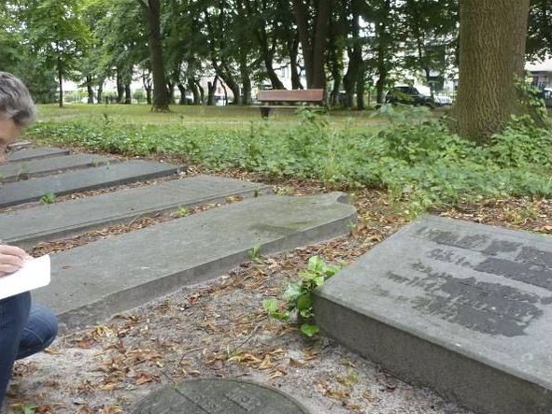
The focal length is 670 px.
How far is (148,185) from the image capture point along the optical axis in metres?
6.72

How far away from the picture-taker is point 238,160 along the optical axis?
771cm

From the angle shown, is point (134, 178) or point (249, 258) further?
point (134, 178)

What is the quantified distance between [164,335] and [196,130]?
870 centimetres

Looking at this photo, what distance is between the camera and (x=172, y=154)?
8.78 metres

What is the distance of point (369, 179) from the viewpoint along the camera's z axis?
20.1ft

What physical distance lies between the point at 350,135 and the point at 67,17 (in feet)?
114

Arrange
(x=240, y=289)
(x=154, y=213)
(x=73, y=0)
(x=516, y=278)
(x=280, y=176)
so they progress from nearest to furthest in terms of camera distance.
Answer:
(x=516, y=278)
(x=240, y=289)
(x=154, y=213)
(x=280, y=176)
(x=73, y=0)

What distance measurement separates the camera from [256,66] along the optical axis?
3618cm

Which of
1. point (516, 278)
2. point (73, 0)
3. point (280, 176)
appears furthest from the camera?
point (73, 0)

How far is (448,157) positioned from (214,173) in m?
2.51

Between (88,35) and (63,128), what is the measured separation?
1280 inches

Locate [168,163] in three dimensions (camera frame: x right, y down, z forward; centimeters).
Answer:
(-130, -53, 804)

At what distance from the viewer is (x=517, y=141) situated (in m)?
6.82

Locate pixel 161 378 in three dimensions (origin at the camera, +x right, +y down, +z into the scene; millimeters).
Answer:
(-507, 758, 2903)

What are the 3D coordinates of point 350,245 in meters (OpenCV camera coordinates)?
(0.49, 0.26, 4.47)

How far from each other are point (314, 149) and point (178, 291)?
392 centimetres

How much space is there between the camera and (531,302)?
8.55 ft

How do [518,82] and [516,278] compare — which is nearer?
[516,278]

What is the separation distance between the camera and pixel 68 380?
287 cm

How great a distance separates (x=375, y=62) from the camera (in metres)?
26.7

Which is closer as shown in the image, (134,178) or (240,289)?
(240,289)

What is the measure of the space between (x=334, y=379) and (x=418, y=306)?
18.4 inches
